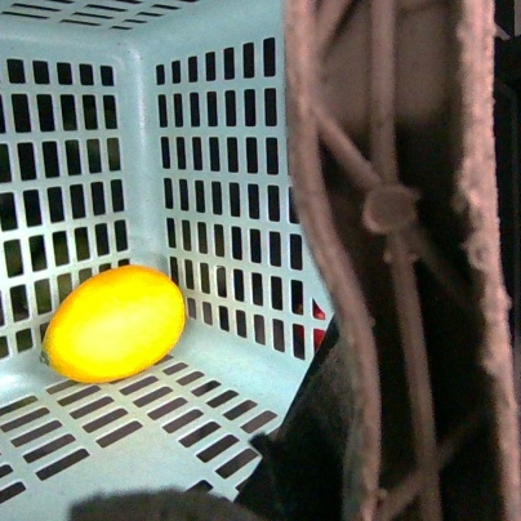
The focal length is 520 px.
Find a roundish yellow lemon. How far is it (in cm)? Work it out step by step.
Location: (114, 323)
Edge pixels: (89, 278), (136, 373)
Span in the image = sqrt((136 - 89)**2 + (373 - 278)**2) = 106 px
Real span ~ 6.3 cm
Depth = focal length * real span / span in the image = 520 * 6.3 / 106 = 30.9 cm
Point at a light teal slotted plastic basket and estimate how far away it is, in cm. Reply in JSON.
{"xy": [18, 81], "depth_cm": 27.6}
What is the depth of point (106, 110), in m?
0.32
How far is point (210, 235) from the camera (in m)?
0.32
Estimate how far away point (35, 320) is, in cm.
30.0
